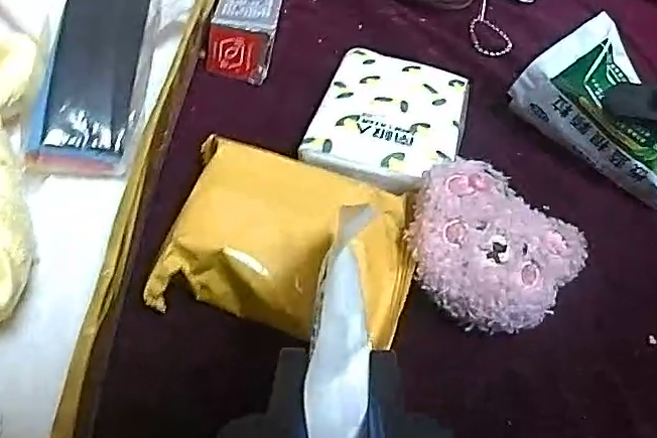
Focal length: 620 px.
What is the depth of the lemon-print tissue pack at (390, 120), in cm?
22.1
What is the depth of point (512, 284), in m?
0.172
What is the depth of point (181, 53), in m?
0.202
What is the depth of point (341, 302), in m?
0.123
